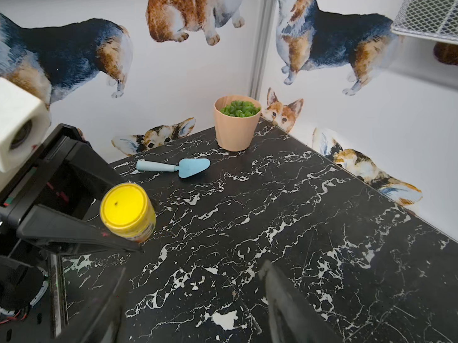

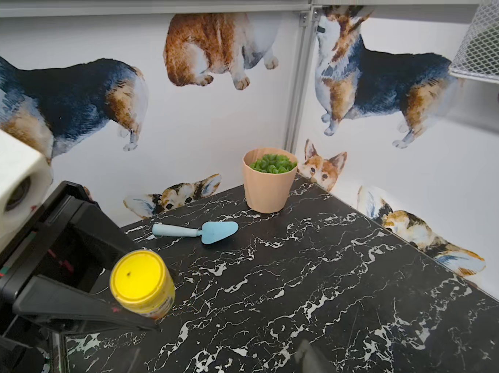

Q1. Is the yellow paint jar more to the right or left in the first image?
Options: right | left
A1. left

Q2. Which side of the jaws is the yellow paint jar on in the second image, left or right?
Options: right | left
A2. left

